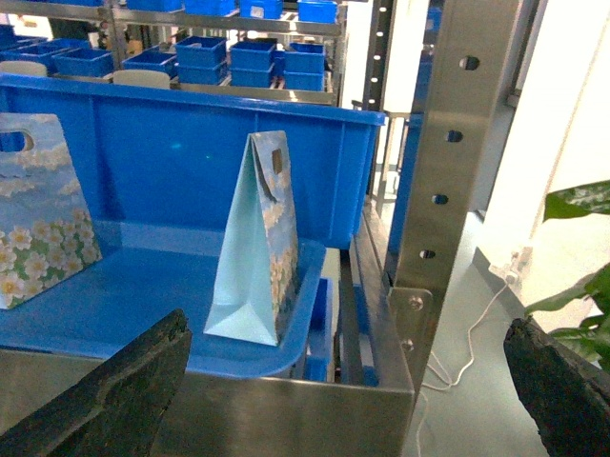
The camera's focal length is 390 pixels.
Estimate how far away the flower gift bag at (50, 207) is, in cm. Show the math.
Real size ≈ 16.6 cm
Endpoints: (50, 114), (50, 287)
Size in the image = 287 − 114 = 173 px
Distance = focal length × real size / size in the image = 390 × 16.6 / 173 = 37.4 cm
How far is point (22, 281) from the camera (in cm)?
32.3
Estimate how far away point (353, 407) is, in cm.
22.3
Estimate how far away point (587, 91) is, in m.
1.311
